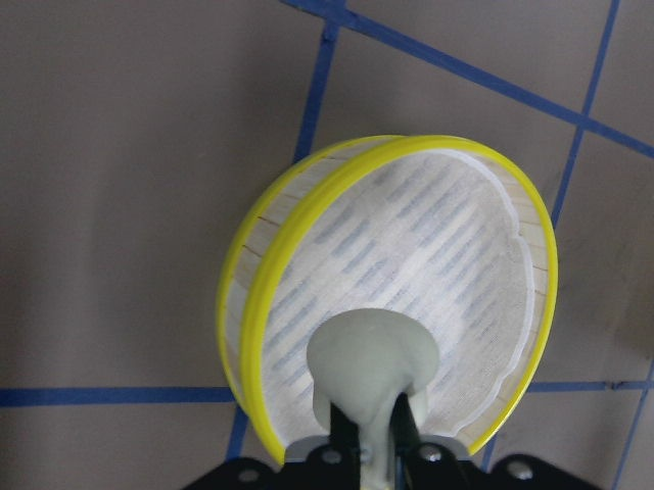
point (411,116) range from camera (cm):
31.7
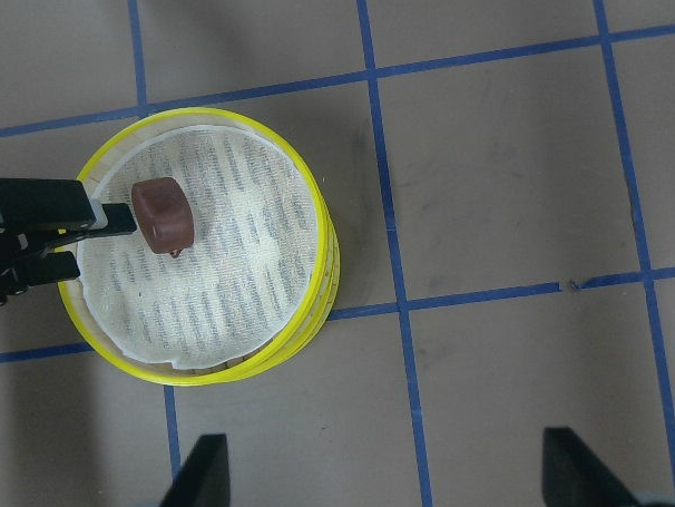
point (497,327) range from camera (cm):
50.1
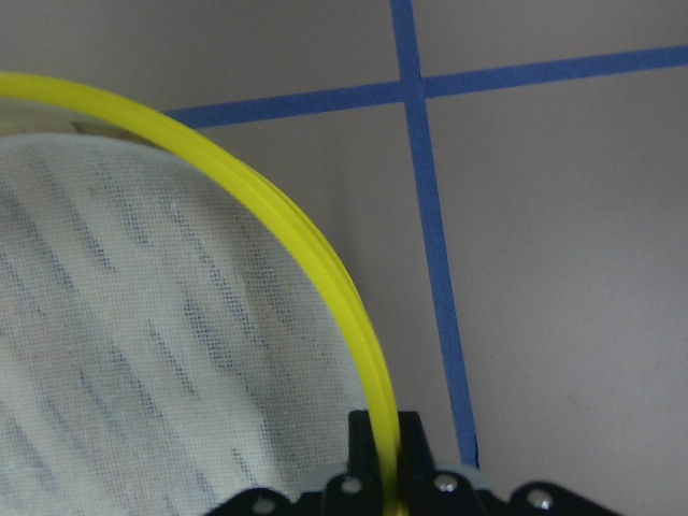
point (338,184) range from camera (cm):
23.1
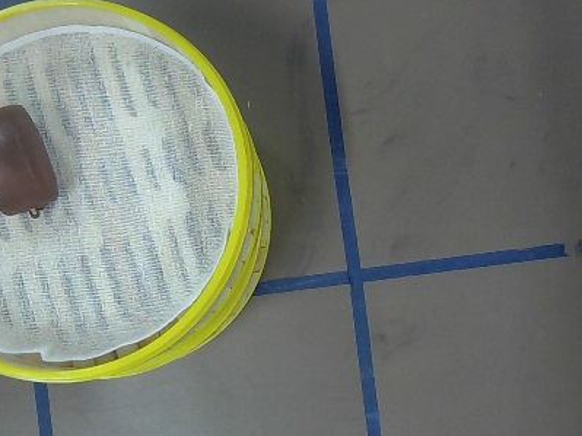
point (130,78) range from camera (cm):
42.3
